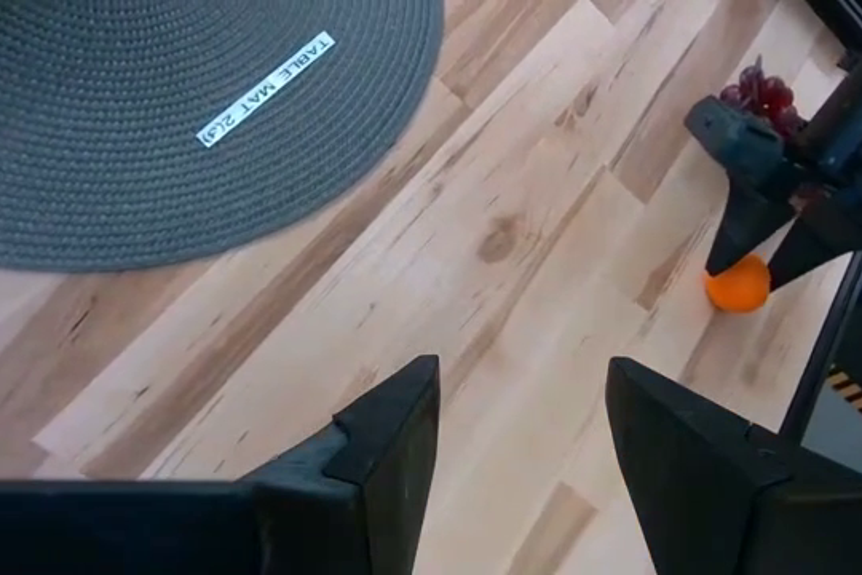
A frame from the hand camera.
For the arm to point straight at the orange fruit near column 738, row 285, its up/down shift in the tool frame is 60 mm down.
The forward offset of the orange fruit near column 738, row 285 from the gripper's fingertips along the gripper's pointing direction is 234 mm.
